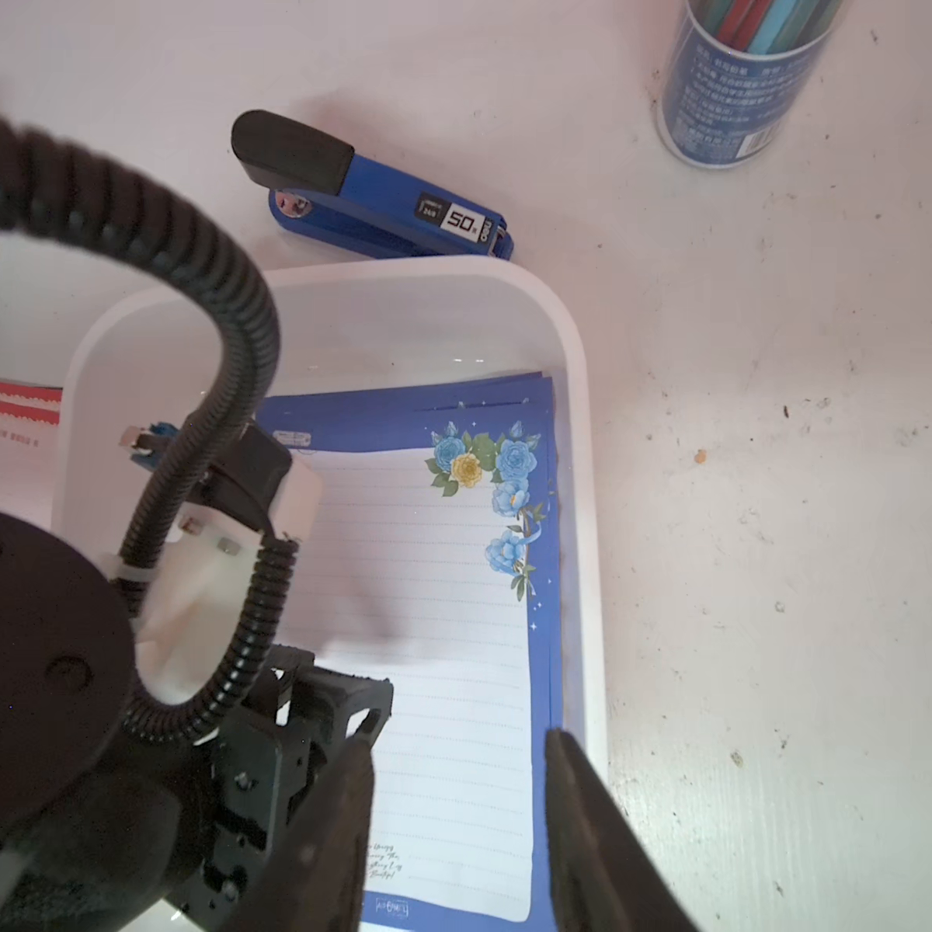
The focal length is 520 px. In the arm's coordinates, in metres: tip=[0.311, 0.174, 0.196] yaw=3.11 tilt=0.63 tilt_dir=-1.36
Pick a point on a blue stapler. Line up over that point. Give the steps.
Blue stapler: at (387, 213)
Where the gripper would land: (524, 621)
Error right in the picture: about -0.066 m
Error up in the picture: about 0.196 m
Picture right, in the arm's axes = (cos(yaw), sin(yaw)) = (cos(3.11), sin(3.11)) = (-1.000, 0.032)
Picture up, in the arm's axes = (-sin(yaw), cos(yaw)) = (-0.032, -1.000)
Move = error right * picture right + error up * picture up = -0.066 * (-1.000, 0.032) + 0.196 * (-0.032, -1.000) = (0.060, -0.198) m
Goal = tip + move = (0.311, 0.174) + (0.060, -0.198) = (0.371, -0.024) m
Length of the move = sqrt(0.060^2 + (-0.198)^2) = 0.207 m
Already lined up (within 0.02 m)? 0.207 >= 0.02, so no
